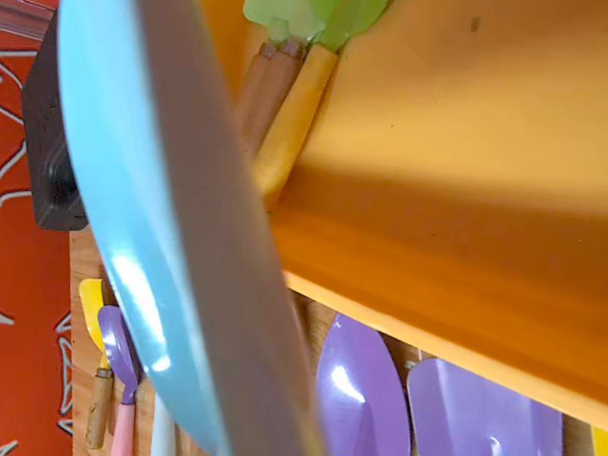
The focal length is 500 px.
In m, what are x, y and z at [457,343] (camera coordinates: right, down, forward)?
(0.058, 0.042, 0.196)

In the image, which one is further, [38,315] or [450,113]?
[38,315]

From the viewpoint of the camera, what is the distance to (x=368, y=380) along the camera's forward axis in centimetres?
29.5

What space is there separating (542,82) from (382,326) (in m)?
0.127

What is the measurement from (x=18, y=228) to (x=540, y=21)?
676 mm

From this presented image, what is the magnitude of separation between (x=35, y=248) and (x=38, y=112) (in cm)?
20.7

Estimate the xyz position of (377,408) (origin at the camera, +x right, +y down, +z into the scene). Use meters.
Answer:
(0.042, 0.101, 0.292)

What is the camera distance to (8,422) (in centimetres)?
64.4

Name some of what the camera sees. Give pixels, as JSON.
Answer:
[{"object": "blade", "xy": [167, 200]}]

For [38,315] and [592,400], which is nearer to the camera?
[592,400]

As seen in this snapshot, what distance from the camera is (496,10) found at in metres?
0.264

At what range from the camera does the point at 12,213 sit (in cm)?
67.5

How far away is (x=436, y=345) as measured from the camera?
197mm

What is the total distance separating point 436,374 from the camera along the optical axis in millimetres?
256

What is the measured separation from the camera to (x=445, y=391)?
0.254 m

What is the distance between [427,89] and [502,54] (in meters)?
0.039

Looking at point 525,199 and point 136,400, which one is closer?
point 525,199

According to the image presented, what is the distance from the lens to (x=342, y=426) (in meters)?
0.310
